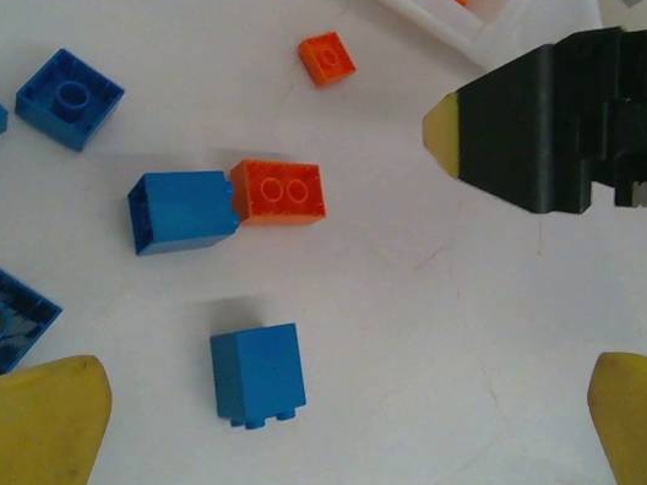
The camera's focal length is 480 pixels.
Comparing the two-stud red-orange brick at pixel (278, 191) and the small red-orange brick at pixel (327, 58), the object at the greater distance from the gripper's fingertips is the small red-orange brick.
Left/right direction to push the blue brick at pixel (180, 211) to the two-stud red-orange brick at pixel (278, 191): right.
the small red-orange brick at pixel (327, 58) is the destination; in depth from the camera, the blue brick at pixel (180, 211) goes farther
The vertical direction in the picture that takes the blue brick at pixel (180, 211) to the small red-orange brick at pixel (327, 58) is up.
